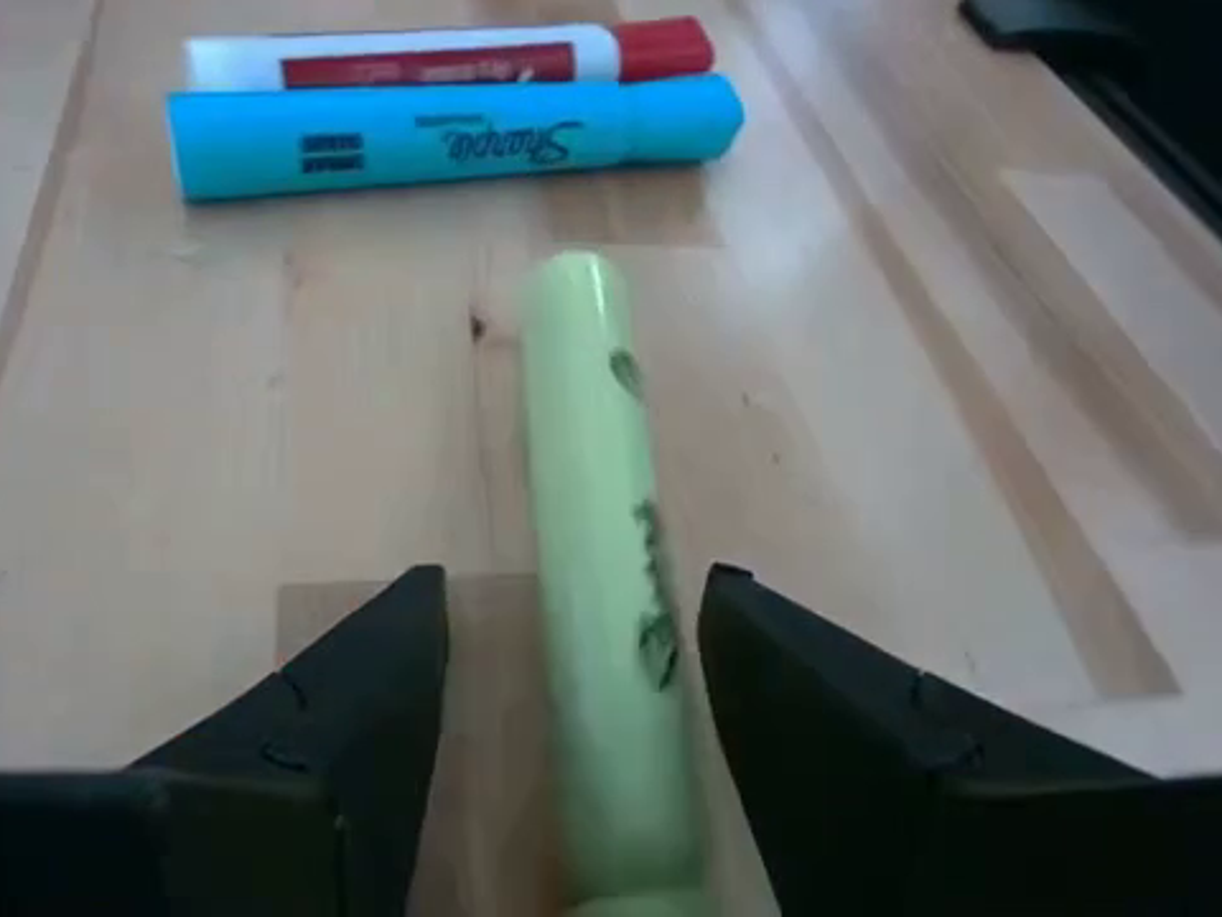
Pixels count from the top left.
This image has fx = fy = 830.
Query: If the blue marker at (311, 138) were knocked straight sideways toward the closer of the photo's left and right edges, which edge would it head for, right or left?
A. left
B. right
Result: A
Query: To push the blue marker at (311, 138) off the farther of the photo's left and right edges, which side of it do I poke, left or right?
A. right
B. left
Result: B
